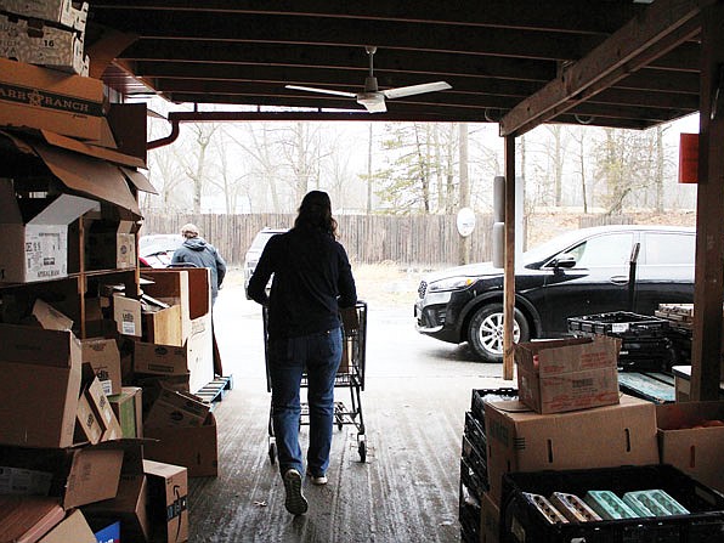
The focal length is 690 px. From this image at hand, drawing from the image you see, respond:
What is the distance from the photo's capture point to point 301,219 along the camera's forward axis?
3849mm

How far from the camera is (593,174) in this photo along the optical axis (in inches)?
886

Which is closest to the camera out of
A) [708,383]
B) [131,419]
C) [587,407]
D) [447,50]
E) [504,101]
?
[587,407]

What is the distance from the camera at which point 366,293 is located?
15302mm

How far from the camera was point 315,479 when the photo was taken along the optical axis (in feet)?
13.5

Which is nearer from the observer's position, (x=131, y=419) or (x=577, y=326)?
(x=131, y=419)

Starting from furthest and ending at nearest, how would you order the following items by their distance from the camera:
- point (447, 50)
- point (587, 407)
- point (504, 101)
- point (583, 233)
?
point (583, 233), point (504, 101), point (447, 50), point (587, 407)

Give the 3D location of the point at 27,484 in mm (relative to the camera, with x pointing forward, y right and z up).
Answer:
(2775, -1352, -859)

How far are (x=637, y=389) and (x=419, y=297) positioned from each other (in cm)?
435

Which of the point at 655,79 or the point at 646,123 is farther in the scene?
the point at 646,123

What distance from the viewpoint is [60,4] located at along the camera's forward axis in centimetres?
312

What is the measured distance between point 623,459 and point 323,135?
21.2 meters

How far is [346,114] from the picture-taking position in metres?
7.37

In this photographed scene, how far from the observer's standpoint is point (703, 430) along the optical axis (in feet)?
8.94

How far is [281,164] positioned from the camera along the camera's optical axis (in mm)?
23666

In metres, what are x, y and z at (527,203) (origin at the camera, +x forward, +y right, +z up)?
(20.92, 4.97, 2.04)

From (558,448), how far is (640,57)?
8.69 feet

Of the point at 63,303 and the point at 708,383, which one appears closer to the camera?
the point at 708,383

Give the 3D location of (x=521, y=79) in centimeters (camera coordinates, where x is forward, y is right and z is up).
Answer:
(571, 131, 157)

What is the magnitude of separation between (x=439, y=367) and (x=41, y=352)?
5.58 meters

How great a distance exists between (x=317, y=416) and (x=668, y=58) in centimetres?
362

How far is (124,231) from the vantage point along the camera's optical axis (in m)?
4.59

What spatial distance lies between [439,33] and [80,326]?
311cm
